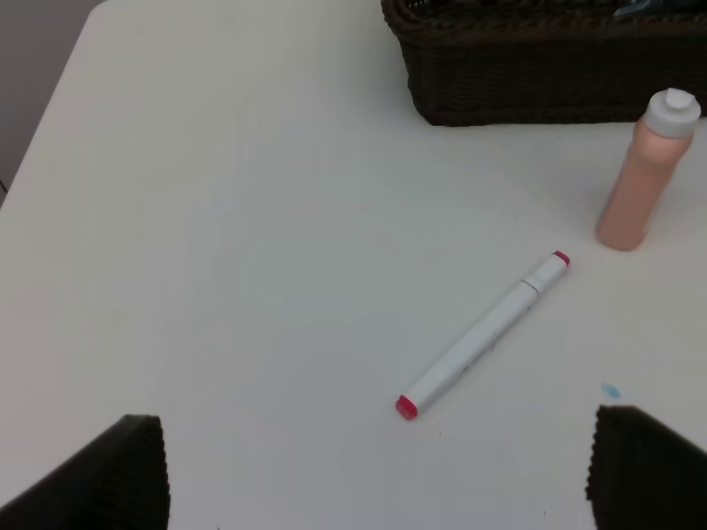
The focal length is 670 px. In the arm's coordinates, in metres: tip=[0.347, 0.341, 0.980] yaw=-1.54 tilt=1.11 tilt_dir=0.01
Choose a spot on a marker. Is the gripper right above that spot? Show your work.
Marker: pixel (484, 335)
Spot straight below the gripper: below the picture
Error right in the picture ~ 0.075 m
Error up in the picture ~ 0.162 m
Picture right, in the arm's axes = (cos(yaw), sin(yaw)) = (cos(-1.54), sin(-1.54)) = (0.031, -1.000)
Picture up, in the arm's axes = (-sin(yaw), cos(yaw)) = (1.000, 0.031)
Move = error right * picture right + error up * picture up = 0.075 * (0.031, -1.000) + 0.162 * (1.000, 0.031) = (0.164, -0.070) m
New position = tip + move = (0.347, 0.341) + (0.164, -0.070) = (0.511, 0.271) m
Length of the move = sqrt(0.164**2 + (-0.070)**2) = 0.178 m
Lined up (within 0.02 m)? 0.178 >= 0.02, so no
